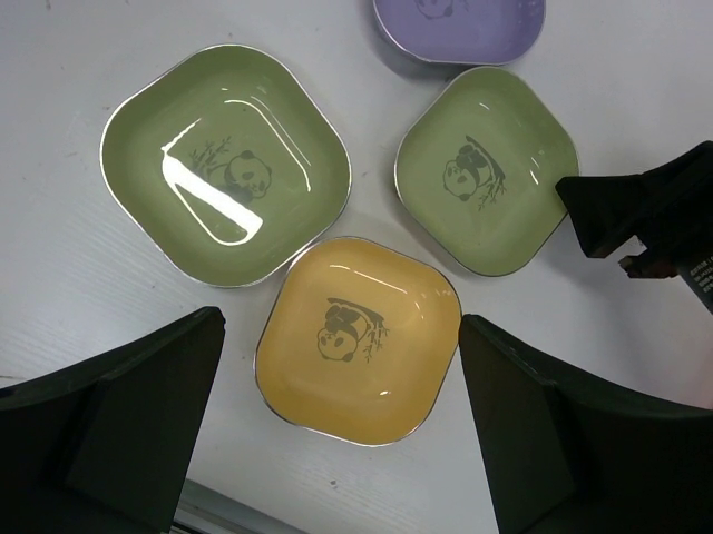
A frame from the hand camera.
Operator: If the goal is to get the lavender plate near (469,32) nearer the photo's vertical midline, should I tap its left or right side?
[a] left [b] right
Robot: [b]
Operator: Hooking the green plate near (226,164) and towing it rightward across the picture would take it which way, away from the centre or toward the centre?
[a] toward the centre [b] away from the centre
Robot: [a]
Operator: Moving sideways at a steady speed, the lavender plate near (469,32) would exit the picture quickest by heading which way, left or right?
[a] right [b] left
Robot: [a]
